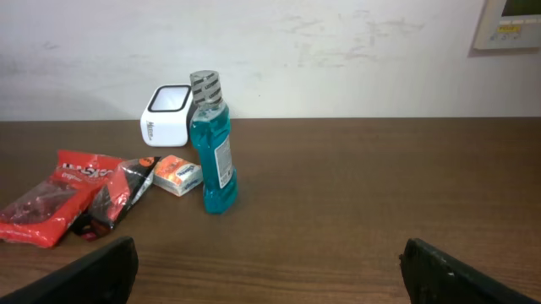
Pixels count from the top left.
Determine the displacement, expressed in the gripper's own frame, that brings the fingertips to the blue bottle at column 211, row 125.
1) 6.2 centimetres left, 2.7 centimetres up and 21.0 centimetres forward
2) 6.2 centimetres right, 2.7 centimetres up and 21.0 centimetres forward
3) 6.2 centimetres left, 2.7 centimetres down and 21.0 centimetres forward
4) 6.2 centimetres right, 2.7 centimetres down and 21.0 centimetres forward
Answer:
3
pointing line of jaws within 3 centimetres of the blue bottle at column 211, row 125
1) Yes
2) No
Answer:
2
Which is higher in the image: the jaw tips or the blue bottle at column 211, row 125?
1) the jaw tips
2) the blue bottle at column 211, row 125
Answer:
2
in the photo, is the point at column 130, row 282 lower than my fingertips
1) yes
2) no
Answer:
1
